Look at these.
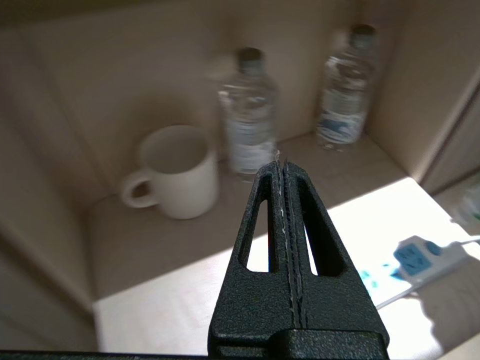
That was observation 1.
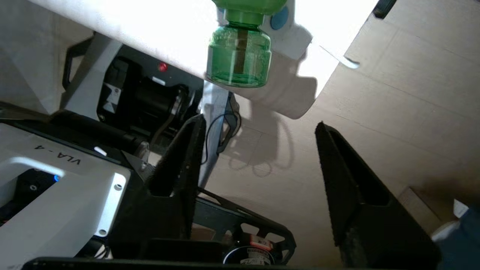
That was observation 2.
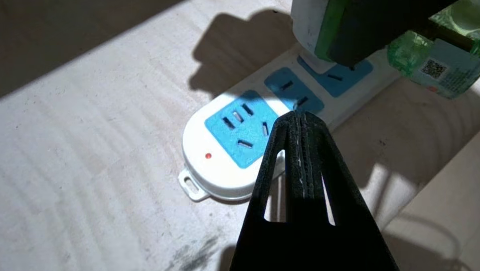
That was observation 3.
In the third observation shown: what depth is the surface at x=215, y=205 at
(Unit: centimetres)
20 centimetres
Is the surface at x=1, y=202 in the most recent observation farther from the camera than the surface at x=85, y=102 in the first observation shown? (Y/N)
N
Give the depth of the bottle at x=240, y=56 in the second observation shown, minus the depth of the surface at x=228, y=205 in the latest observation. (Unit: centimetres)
-3 centimetres
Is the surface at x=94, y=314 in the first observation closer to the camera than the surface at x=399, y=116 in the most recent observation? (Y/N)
N
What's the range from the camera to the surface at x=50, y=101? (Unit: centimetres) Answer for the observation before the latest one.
112 centimetres
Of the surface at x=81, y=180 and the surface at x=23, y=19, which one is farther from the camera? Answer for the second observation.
the surface at x=23, y=19
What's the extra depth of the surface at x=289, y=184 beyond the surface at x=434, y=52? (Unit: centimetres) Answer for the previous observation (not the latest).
36 centimetres
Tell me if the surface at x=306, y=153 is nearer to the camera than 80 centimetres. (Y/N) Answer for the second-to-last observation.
N
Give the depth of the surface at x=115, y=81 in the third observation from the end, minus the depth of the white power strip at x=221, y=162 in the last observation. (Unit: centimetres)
19 centimetres
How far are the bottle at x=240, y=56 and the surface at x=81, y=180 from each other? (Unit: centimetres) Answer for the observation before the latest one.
30 centimetres
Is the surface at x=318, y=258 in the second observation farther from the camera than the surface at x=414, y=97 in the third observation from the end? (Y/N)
Y
